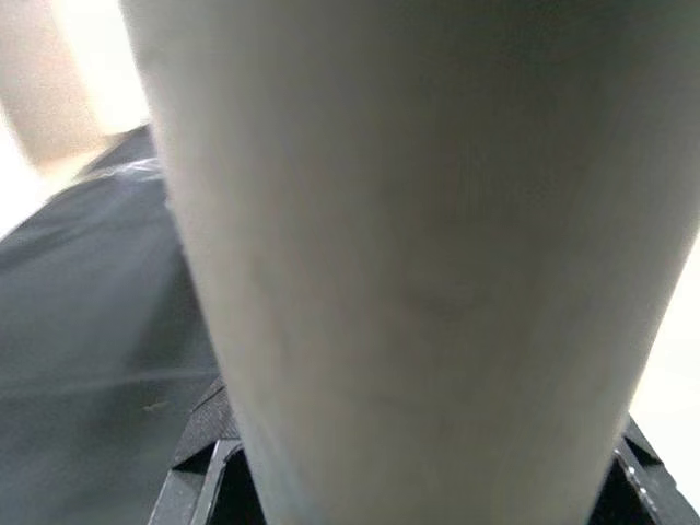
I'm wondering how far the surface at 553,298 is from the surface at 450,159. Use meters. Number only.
0.018
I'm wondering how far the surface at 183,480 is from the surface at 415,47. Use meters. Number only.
0.061
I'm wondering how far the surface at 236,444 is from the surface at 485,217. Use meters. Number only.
0.048
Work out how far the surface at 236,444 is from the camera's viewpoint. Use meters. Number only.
0.063
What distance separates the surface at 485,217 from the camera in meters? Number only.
0.039
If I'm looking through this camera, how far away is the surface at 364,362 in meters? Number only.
0.047
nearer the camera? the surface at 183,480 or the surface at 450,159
surface at 450,159
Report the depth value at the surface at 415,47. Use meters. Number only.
0.034
